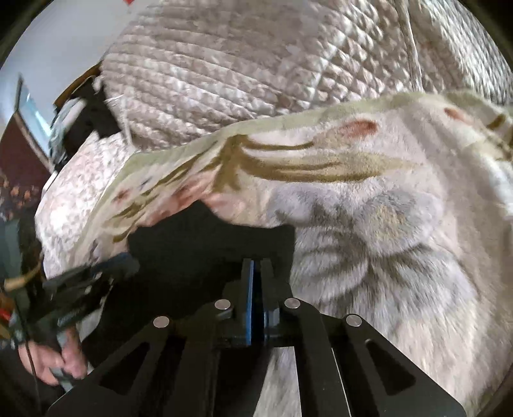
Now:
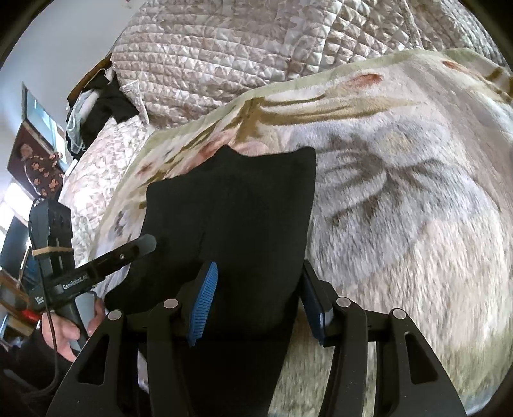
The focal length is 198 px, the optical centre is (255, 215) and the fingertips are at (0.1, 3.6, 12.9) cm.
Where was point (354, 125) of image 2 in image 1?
[341, 193]
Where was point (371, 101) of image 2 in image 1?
[364, 160]
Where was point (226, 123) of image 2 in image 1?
[205, 164]
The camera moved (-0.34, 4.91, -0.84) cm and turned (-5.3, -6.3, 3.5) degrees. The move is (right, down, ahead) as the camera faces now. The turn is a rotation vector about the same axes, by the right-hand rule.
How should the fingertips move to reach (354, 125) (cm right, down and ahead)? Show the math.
In image 1: (341, 193)
Lens distortion: too large to triangulate
Depth ~ 16.6 cm
Right of the camera ~ 9.9 cm
Down from the camera ~ -9.0 cm
From the fingertips = (right, down, depth) - fingertips = (9.9, -9.0, 16.6) - (0.1, 3.6, 12.9) = (9.8, -12.6, 3.7) cm
If I closed now, would that point be between the fingertips? no
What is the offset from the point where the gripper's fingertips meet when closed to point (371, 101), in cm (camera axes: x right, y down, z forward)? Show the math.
In image 1: (364, 160)
Lens distortion: too large to triangulate
Depth ~ 17.2 cm
Right of the camera ~ 13.5 cm
Down from the camera ~ -13.1 cm
From the fingertips = (right, down, depth) - fingertips = (13.5, -13.1, 17.2) - (0.1, 3.6, 12.9) = (13.4, -16.7, 4.3) cm
If I closed now, would that point be between the fingertips? no
